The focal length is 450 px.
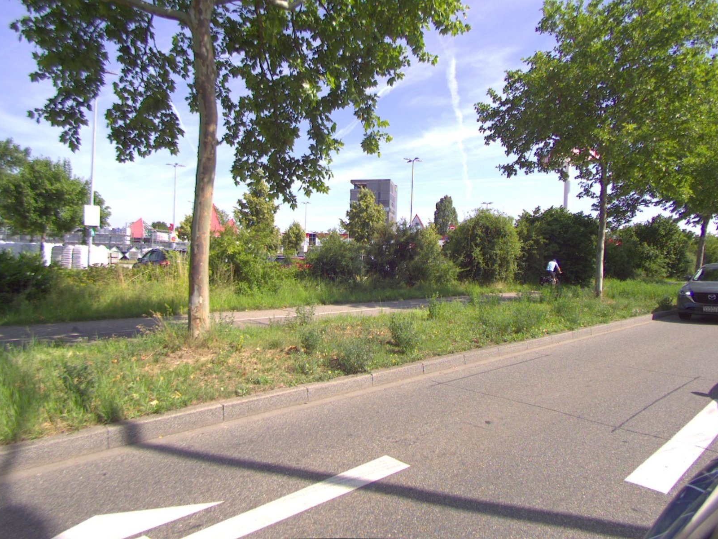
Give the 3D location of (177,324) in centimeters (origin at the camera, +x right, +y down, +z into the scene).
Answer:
(-263, 76, 637)

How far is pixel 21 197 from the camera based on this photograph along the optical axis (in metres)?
26.7

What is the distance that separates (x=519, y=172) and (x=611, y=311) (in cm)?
649

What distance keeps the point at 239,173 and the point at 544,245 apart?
21692mm

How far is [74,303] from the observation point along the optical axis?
10806mm

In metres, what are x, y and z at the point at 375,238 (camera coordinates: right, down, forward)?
(0.73, -1.32, 19.94)

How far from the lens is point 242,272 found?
14.8 metres

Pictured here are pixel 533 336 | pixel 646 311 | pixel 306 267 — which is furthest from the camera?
pixel 306 267

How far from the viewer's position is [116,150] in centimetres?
867

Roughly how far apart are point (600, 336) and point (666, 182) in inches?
416

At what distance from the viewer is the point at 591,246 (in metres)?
29.5

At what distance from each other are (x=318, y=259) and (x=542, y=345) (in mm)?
10488

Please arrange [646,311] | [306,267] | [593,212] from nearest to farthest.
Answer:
1. [646,311]
2. [306,267]
3. [593,212]

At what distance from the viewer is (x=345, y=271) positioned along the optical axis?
17.8 m

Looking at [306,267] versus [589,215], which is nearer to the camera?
[306,267]

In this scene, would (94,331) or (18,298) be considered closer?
(94,331)

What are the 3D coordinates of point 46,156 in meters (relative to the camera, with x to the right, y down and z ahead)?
(-20.05, -6.94, 27.71)

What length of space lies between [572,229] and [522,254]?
168 inches

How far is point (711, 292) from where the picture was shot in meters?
12.8

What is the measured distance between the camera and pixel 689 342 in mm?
9360

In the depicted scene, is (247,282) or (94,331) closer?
(94,331)

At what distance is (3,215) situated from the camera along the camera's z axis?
88.7ft

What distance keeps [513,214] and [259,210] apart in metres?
14.6
